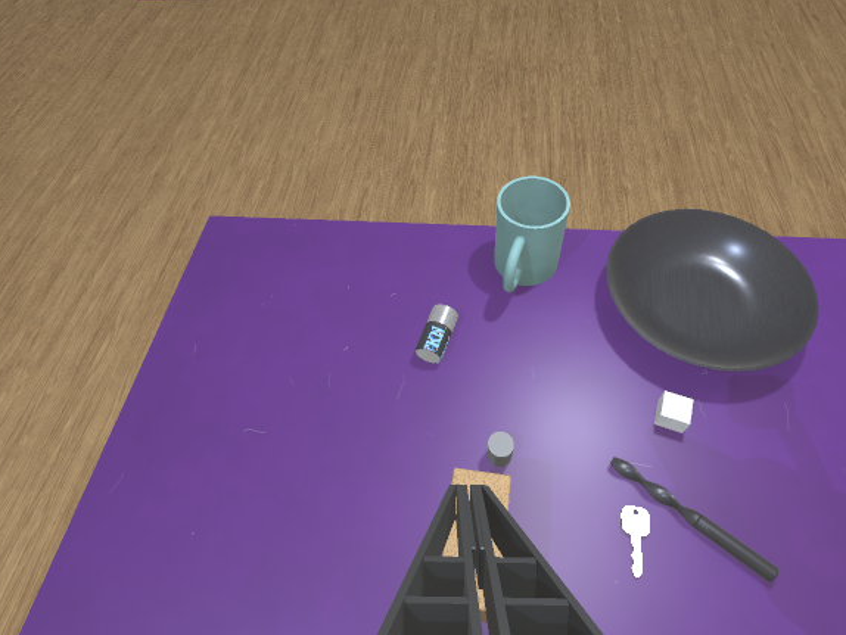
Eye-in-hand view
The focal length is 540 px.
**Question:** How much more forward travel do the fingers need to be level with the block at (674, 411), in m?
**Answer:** 0.307 meters

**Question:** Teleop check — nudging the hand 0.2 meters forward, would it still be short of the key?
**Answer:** yes

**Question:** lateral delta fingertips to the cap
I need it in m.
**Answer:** right by 0.048 meters

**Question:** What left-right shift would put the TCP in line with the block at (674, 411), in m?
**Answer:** right by 0.191 meters

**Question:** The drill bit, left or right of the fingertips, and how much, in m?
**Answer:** right by 0.194 meters

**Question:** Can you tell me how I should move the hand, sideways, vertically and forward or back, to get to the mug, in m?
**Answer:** right by 0.086 meters, up by 0.037 meters, forward by 0.377 meters

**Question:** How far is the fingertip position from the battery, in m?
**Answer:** 0.372 meters

